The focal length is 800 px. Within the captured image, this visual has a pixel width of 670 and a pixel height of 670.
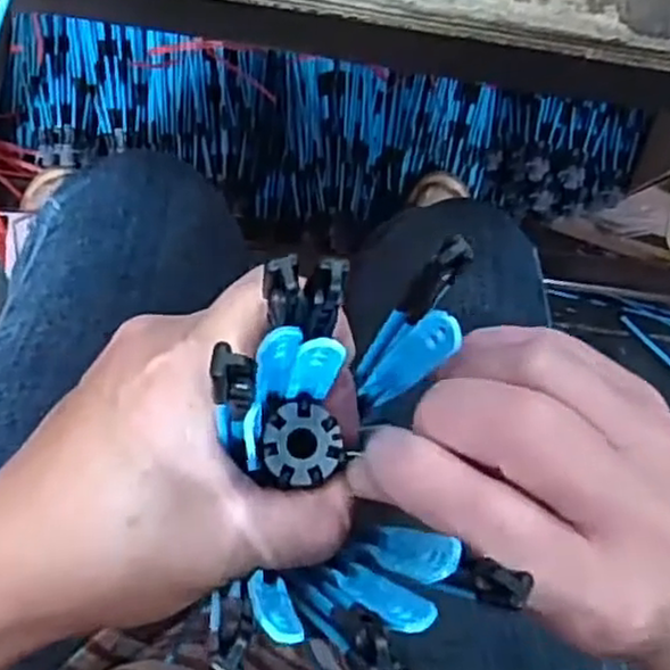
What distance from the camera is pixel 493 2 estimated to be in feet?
0.781

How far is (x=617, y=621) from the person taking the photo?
0.188m

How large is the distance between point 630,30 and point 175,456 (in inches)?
7.32

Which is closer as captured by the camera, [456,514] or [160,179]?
[456,514]

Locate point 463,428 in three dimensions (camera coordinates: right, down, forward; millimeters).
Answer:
(31, 22, 196)

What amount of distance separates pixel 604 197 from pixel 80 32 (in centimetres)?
54.0

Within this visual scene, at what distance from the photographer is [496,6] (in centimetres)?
23.8

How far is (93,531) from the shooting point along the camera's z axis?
0.650 ft

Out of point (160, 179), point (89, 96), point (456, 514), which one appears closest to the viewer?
point (456, 514)

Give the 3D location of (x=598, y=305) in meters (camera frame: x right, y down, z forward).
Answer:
(0.352, -0.043, 1.066)

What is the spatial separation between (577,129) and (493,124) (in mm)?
96

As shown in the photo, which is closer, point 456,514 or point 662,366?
point 456,514

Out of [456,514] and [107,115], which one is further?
[107,115]

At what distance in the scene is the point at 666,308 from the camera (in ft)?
3.433

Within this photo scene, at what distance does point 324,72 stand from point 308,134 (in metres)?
0.061

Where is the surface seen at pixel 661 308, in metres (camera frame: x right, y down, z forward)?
(0.427, -0.038, 1.046)

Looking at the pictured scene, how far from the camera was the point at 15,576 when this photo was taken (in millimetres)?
198

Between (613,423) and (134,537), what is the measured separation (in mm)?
120

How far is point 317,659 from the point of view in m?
0.329

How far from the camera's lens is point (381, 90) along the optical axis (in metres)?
0.762

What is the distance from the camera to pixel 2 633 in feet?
0.659

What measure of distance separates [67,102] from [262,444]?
62.1cm

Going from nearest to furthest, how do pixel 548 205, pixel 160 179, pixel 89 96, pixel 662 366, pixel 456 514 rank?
pixel 456 514
pixel 160 179
pixel 89 96
pixel 548 205
pixel 662 366
